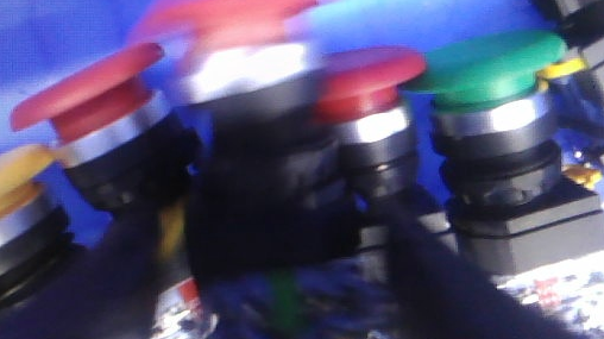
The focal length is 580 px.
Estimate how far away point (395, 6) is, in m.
0.15
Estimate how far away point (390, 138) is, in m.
0.12
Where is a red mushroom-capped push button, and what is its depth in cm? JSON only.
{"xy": [364, 77], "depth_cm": 11.7}
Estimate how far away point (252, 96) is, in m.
0.10
